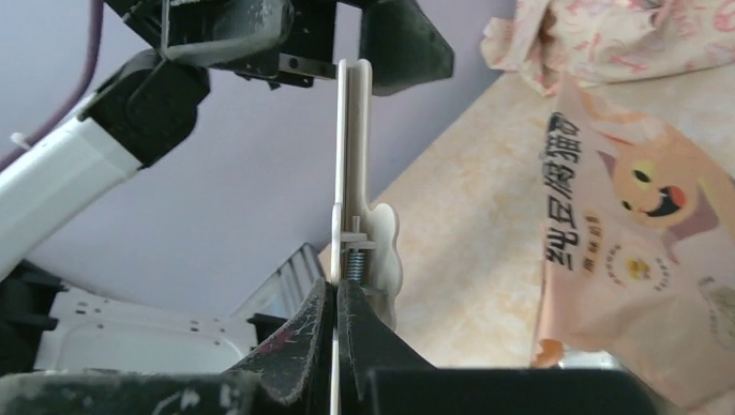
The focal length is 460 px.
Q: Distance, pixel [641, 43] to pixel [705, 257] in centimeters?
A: 28.4 cm
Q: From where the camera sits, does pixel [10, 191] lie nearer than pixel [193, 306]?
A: yes
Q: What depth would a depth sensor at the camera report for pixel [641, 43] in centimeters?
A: 50.6 cm
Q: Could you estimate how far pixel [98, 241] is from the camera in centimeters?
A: 70.4 cm
